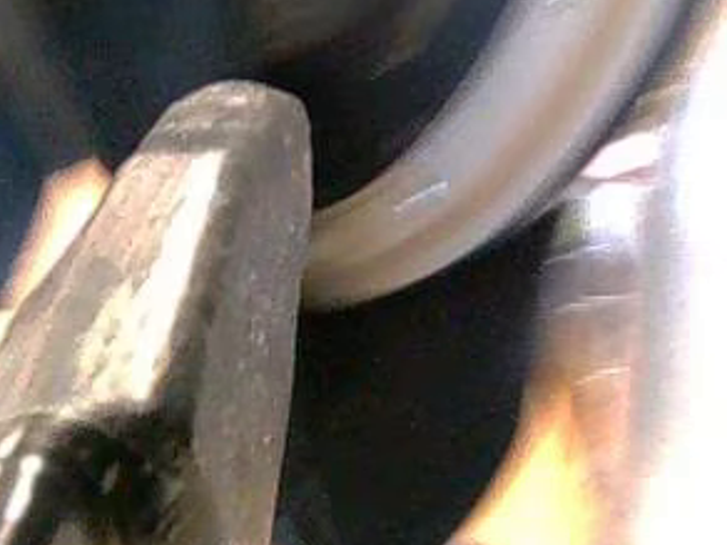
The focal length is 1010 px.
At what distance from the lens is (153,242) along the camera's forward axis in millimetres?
67

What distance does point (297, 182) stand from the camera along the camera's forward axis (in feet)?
0.289

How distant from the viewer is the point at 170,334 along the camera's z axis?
63 millimetres

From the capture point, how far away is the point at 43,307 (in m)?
0.066

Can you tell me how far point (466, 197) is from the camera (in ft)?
0.958

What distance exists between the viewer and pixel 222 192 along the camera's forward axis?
7.1cm

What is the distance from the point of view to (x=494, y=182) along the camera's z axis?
0.286m
